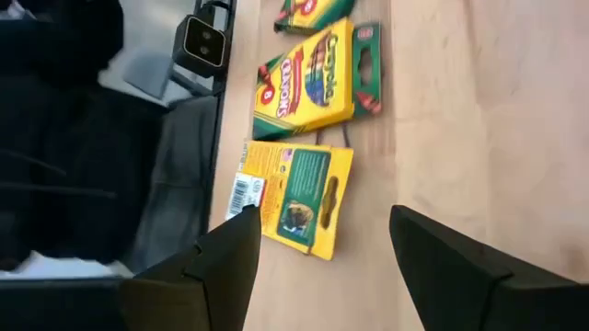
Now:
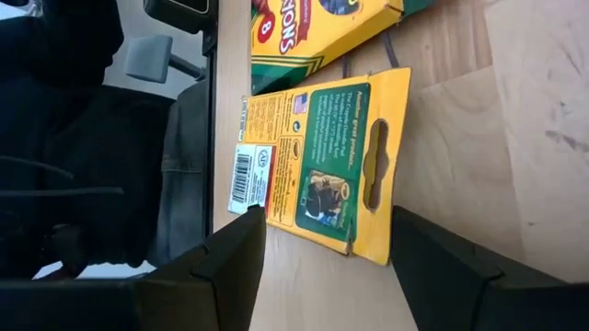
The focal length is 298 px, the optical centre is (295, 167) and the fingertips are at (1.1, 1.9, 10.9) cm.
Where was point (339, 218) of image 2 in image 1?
[305, 232]
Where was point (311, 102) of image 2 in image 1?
[294, 155]
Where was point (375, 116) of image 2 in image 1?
[331, 173]
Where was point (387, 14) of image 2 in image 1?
[344, 114]
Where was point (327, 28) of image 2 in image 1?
[308, 111]
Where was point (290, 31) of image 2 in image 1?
[285, 104]
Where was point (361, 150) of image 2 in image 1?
[321, 192]
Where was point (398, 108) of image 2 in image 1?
[345, 172]
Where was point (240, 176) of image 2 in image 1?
[237, 196]
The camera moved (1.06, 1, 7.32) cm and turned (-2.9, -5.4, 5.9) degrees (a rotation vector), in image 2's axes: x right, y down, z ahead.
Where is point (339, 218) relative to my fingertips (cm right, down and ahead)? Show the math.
Same point in image 1: (305, 232)
Lens distortion: small
With the camera's turn undone = (305, 232) rotated by (2.9, 5.4, -5.9) degrees = (339, 214)
Shift in y = 214 − 218 = -4 px, too small to triangulate
Depth ≈ 11.8 cm
Right of the camera = (x − centre x) × depth / focal length = (339 − 295) × 11.8 / 298 = 1.7 cm
Down from the camera = (y − centre y) × depth / focal length = (218 − 167) × 11.8 / 298 = 2.0 cm
From the fingertips = (right, down, depth) − fingertips = (1.7, 2.0, 11.8) − (1.1, 1.9, 10.9) = (0.6, 0.1, 0.9) cm
Would the fingertips close on that exact spot? maybe
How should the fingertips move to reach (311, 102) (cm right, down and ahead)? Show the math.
Same point in image 1: (294, 155)
Lens distortion: small
With the camera's turn undone = (294, 155) rotated by (2.9, 5.4, -5.9) degrees = (320, 139)
Shift in y = 139 − 102 = 37 px
Pixels from centre = 139 − 167 = -28 px
Depth = (focal length × move down − pixels from centre × move ahead) / shift = (298 × 1 − (-28) × 7.32) / 37 = (298 − (-204.96)) / 37 = 502.96 / 37 = 13.6 cm
Right of the camera = (x − centre x) × depth / focal length = (311 − 295) × 13.6 / 298 = 0.7 cm
Down from the camera = (y − centre y) × depth / focal length = (102 − 167) × 13.6 / 298 = -3.0 cm
From the fingertips = (right, down, depth) − fingertips = (0.7, -3.0, 13.6) − (1.1, 1.9, 10.9) = (-0.4, -4.9, 2.7) cm
Would the fingertips close on that exact spot? no
